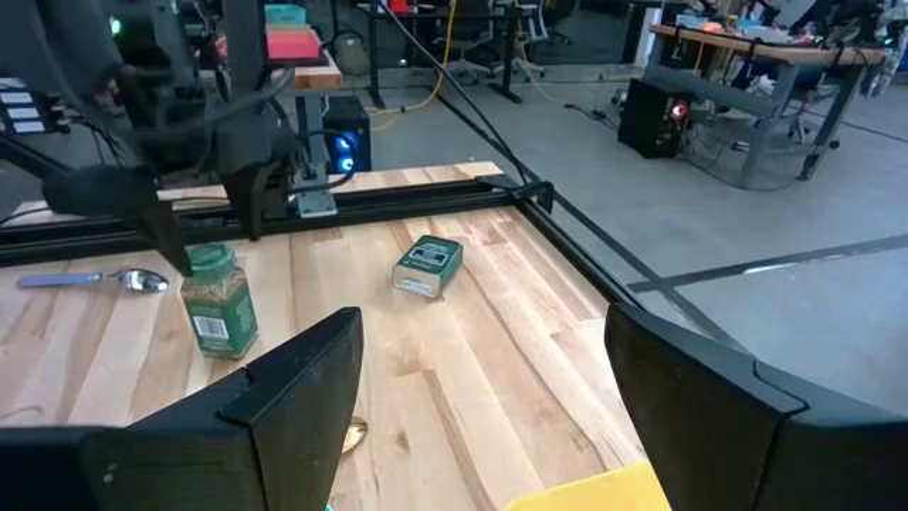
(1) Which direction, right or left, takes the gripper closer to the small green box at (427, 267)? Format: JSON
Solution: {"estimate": "left"}
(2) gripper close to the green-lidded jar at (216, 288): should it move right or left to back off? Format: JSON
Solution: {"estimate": "right"}
